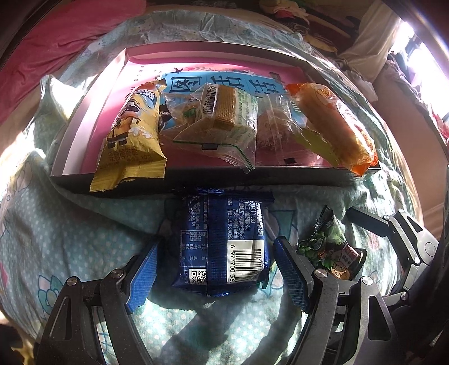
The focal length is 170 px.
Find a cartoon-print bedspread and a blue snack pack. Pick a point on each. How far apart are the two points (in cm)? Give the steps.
Cartoon-print bedspread: pixel (215, 330), depth ≈ 8.9 cm
Blue snack pack: pixel (225, 254), depth ≈ 9.3 cm
Difference in the image plane ≈ 5.8 cm
Depth difference = 9.3 − 8.9 = 0.4 cm
Total distance = √(difference in the image plane² + depth difference²) = √(5.8² + 0.4²) = 5.8 cm
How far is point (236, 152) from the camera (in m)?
0.096
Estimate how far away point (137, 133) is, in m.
0.067
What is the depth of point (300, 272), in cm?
7.4
